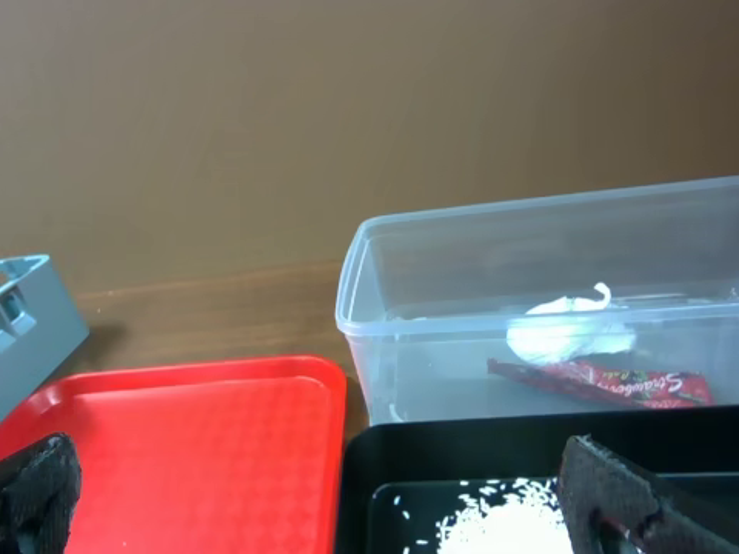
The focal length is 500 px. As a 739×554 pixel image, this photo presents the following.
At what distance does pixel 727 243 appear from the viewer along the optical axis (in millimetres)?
422

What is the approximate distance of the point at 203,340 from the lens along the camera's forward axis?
1.639ft

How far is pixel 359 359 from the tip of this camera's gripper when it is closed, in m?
0.210

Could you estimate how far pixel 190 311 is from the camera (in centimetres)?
56.3

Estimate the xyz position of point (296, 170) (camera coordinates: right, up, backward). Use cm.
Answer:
(-8.7, 12.6, -58.2)

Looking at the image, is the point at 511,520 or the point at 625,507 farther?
the point at 511,520

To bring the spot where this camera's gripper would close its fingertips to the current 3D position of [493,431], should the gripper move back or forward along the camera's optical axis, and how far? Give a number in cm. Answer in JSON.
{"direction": "forward", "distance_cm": 20.9}

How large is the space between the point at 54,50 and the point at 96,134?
98mm

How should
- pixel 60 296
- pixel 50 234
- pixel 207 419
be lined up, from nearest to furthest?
1. pixel 207 419
2. pixel 60 296
3. pixel 50 234

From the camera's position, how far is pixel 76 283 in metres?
0.659

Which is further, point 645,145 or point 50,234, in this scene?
point 50,234

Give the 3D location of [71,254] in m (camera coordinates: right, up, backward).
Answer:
(-0.404, 0.030, -0.638)

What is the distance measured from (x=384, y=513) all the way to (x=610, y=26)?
0.497 m

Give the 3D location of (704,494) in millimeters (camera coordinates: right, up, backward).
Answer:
(178, -117, -285)

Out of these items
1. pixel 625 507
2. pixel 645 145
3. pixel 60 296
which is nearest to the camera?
pixel 625 507

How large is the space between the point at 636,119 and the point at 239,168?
1.433ft

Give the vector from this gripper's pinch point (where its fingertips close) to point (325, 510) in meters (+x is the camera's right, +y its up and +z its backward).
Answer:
(-0.017, -0.107, -0.206)

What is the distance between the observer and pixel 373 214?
0.606 m

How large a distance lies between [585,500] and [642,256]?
1.285 ft

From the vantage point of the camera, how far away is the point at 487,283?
460 millimetres

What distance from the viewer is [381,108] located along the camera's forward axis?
1.808 ft

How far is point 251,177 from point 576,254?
36.2 cm

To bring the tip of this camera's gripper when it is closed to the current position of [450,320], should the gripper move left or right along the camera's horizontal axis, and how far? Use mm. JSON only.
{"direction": "right", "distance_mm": 54}

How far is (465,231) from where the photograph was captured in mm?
432

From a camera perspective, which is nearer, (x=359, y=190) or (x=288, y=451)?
(x=288, y=451)

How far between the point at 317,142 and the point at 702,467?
449 mm

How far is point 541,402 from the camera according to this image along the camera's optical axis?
1.012 feet
